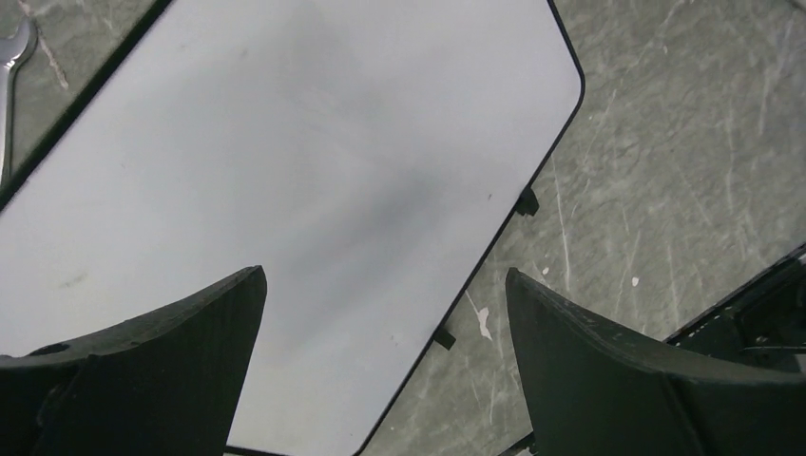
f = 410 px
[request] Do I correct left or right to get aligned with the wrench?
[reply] Left!
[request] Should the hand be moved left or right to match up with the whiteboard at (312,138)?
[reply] It's left for the whiteboard.
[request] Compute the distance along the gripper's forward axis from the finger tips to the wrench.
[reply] 24.7 cm in the pointing direction.
